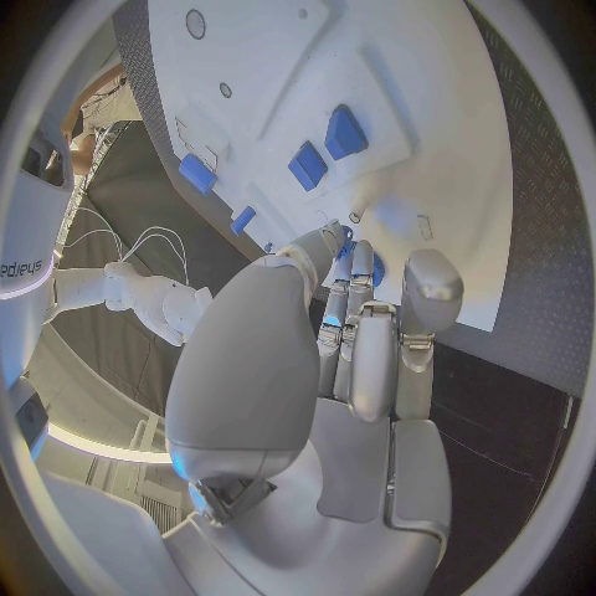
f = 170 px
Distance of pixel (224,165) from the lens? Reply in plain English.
Pixel (224,165) sits about 7.8 inches away.
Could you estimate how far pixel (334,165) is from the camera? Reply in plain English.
About 4.1 inches.
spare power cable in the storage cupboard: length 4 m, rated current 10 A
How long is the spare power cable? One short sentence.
The spare power cable is 4 m long.
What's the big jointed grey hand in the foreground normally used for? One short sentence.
It's normally used for grasping and handling objects.
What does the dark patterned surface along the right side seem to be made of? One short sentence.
It looks like textured rubber or plastic matting.
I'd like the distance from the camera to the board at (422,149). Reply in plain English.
That's 2.4 inches.
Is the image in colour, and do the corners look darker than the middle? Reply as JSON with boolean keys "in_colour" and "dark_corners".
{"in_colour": true, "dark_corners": true}
